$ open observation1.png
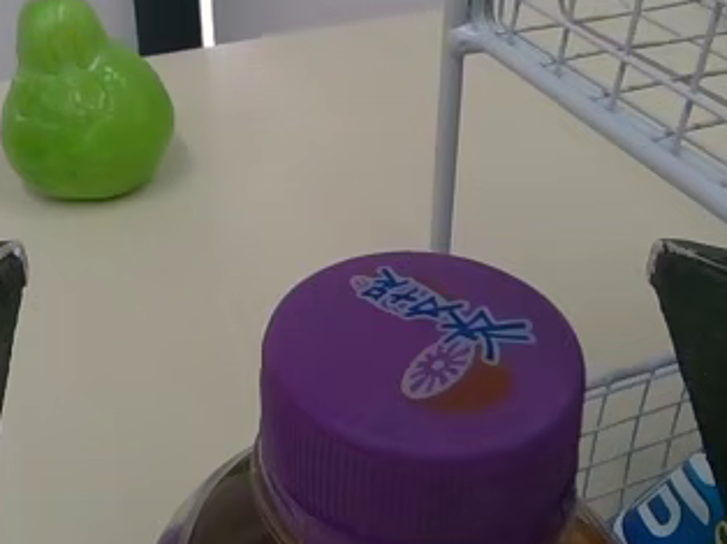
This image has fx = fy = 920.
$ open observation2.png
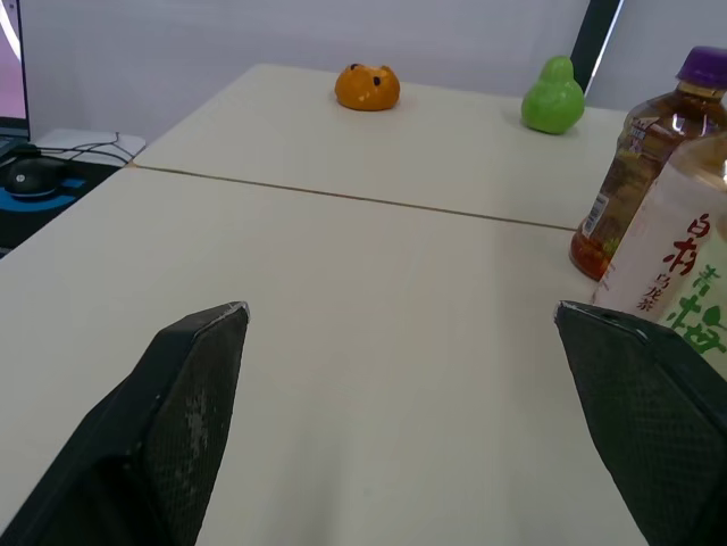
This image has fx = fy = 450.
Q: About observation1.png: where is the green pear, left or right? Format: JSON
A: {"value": "left"}
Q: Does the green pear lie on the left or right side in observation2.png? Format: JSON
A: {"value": "right"}
